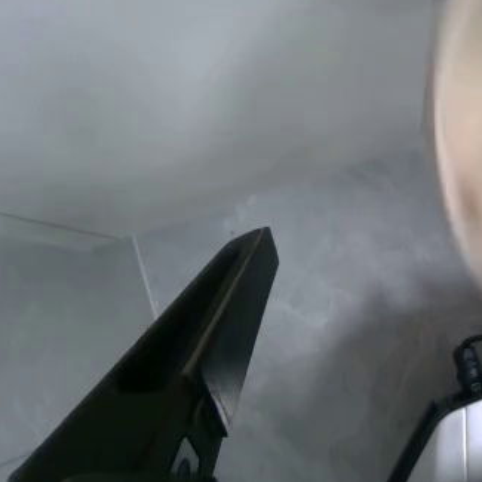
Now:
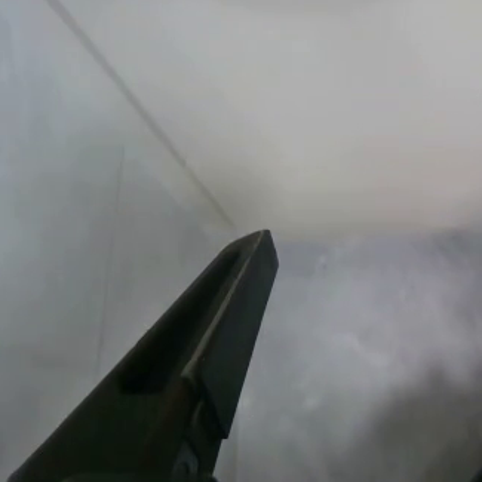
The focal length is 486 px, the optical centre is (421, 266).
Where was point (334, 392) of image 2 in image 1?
[279, 362]
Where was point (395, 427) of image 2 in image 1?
[352, 382]
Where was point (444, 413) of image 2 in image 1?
[400, 354]
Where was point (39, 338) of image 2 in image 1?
out of view
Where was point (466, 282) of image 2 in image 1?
[393, 206]
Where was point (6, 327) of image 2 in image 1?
out of view
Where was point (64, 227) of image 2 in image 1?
out of view
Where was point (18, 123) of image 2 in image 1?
out of view
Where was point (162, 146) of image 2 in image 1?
out of view
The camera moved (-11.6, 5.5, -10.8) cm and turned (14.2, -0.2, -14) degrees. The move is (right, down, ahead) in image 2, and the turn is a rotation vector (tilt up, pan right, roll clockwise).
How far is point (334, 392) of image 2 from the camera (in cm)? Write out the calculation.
In image 1: (279, 362)
Lens distortion: small
Corrected for the turn = (279, 362) rotated by (-14.2, 0.2, 14) degrees = (234, 453)
Parallax in x = 234 − 334 = -100 px
Pixels from centre = 234 − 421 = -187 px
Depth = (focal length × move right − pixels from centre × move ahead) / parallax = (486 × (-11.6) − (-187) × (-10.8)) / (-100) = (-5637.6 − 2019.6) / (-100) = -7657.2 / (-100) = 76.6 cm
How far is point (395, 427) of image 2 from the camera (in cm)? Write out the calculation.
In image 1: (352, 382)
Lens distortion: small
Corrected for the turn = (352, 382) rotated by (-14.2, 0.2, 14) degrees = (303, 496)
Parallax in x = 303 − 395 = -92 px
Pixels from centre = 303 − 421 = -118 px
Depth = (focal length × move right − pixels from centre × move ahead) / parallax = (486 × (-11.6) − (-118) × (-10.8)) / (-92) = (-5637.6 − 1274.4) / (-92) = -6912 / (-92) = 75.1 cm
